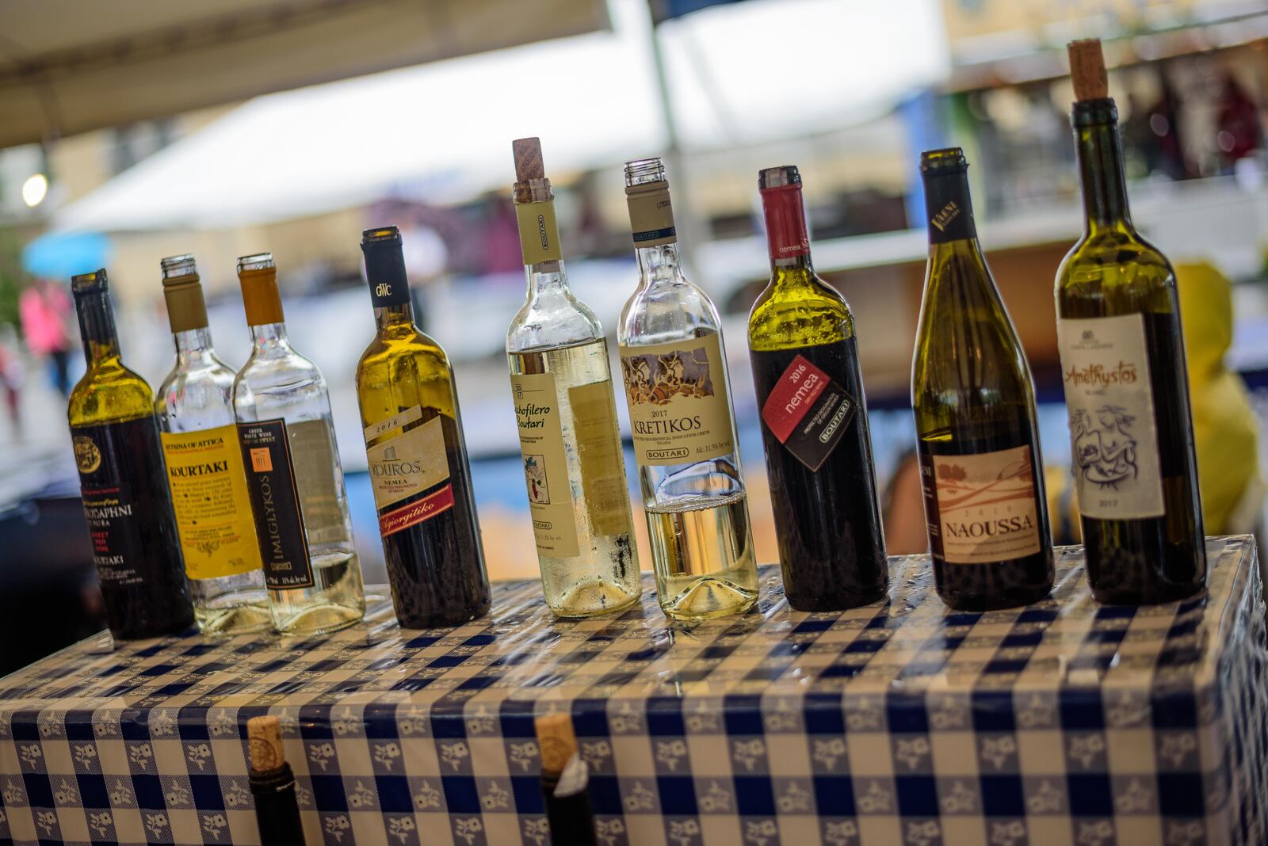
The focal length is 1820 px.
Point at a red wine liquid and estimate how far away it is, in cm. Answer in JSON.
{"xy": [827, 490], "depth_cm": 118.6}
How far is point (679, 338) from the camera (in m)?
1.199
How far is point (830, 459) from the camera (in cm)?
118.1
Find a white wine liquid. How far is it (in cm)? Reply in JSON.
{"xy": [589, 484], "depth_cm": 125.5}
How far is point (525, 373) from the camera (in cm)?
124.9
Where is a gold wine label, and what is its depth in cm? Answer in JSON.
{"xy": [545, 463], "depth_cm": 125.2}
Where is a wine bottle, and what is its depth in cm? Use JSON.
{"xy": [1125, 379], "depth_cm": 109.6}
